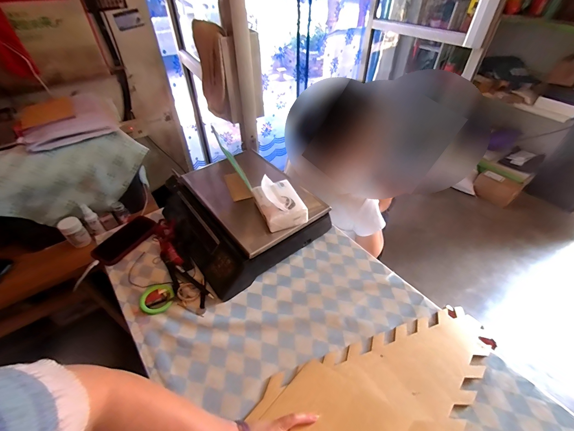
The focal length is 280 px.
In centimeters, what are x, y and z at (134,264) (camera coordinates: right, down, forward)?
(-37.2, 12.0, 67.3)

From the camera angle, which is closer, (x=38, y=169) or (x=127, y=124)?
(x=38, y=169)

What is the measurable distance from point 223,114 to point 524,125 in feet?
7.740

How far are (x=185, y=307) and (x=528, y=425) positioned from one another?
0.639 m

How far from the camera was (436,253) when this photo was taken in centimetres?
182.5

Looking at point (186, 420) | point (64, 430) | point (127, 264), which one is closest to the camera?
point (64, 430)

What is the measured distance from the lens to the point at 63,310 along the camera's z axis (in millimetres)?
1181

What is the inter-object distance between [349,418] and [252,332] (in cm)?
21.9

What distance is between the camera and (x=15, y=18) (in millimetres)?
959

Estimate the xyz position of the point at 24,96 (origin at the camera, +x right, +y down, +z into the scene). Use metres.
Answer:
(-1.068, -0.482, 1.123)

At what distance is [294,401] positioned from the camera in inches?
18.18

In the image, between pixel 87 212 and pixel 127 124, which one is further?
pixel 127 124

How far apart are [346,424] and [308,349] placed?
12.7 centimetres

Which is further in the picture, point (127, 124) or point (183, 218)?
point (127, 124)

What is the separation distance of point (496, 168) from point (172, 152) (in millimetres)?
2499

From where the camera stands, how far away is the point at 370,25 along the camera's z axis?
1.986 meters

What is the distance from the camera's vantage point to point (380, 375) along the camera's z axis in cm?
49.3

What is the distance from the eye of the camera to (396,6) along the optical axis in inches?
79.24

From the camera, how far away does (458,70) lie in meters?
1.647

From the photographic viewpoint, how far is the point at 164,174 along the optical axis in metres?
1.523

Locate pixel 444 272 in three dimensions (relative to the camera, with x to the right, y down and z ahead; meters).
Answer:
(0.953, 0.346, 1.673)

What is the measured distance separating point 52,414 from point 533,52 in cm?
264.5

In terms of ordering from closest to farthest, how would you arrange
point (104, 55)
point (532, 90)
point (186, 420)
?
point (186, 420) → point (104, 55) → point (532, 90)
